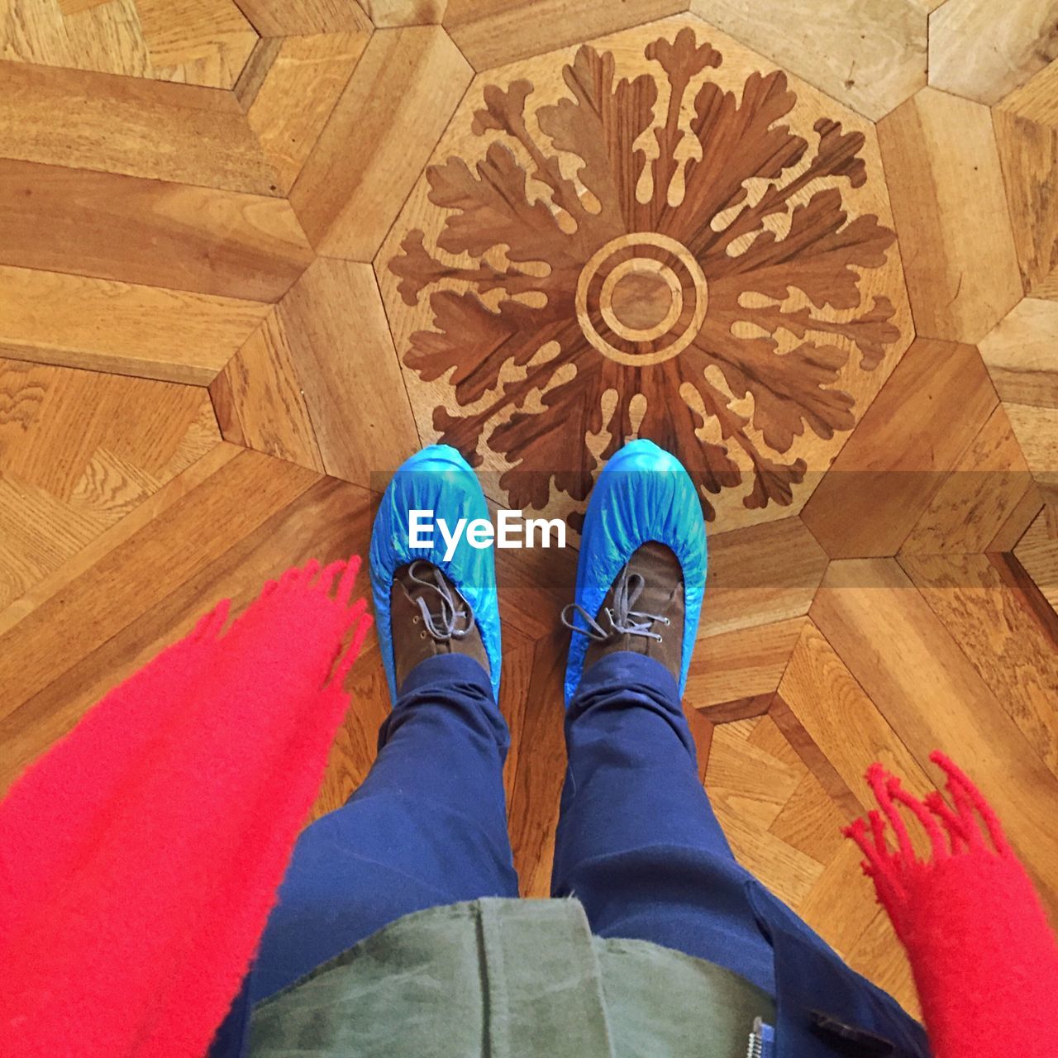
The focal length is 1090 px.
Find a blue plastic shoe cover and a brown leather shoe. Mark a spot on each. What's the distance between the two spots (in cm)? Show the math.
Blue plastic shoe cover: pixel (631, 525), depth ≈ 97.3 cm
Brown leather shoe: pixel (639, 611), depth ≈ 100.2 cm
Offset in the image plane ≈ 7.9 cm
Depth offset = 100.2 − 97.3 = 2.9 cm
Total distance = √(offset in the image plane² + depth offset²) = √(7.9² + 2.9²) = 8.4 cm
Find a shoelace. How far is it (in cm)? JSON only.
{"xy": [617, 612], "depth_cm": 99.2}
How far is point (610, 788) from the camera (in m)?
0.842
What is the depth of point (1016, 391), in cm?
98.7
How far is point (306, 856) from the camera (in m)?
0.707
